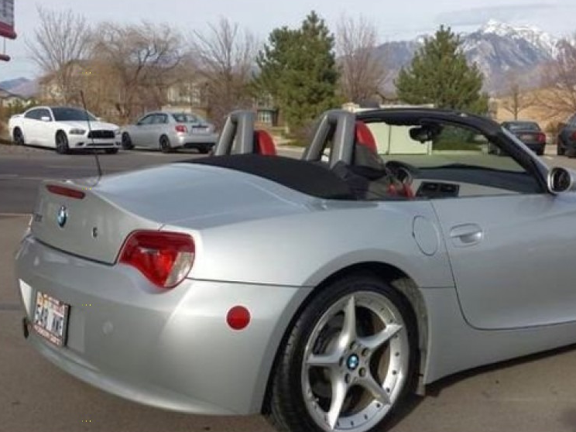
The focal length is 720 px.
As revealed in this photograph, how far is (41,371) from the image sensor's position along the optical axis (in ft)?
12.9

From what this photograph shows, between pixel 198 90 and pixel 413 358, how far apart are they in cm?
4230

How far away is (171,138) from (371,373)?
20.9 m

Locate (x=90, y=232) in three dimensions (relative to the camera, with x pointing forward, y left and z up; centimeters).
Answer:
(305, 82, -7)

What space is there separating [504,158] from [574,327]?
108 cm

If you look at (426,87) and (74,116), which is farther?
(426,87)

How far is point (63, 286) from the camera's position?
3.02m

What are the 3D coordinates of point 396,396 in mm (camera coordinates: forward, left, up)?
(3183, -483, -804)

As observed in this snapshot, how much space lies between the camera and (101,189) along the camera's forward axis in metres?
3.24

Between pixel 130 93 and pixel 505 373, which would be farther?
pixel 130 93

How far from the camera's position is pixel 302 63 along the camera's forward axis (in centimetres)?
3702

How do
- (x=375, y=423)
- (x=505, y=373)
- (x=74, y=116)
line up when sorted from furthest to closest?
(x=74, y=116)
(x=505, y=373)
(x=375, y=423)

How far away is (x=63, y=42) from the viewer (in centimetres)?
3808

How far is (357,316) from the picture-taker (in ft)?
10.2

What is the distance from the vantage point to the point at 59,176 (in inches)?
564

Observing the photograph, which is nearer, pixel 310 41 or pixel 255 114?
pixel 255 114

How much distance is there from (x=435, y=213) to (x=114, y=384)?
1596 millimetres

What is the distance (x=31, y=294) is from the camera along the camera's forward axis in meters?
3.30

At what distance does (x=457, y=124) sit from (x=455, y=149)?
1.86ft

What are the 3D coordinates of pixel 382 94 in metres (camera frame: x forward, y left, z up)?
(45.99, -6.08, 7.83)

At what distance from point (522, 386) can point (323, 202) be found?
5.07 ft

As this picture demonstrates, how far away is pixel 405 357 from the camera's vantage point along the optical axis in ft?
10.4

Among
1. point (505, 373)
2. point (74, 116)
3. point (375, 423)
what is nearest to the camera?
point (375, 423)
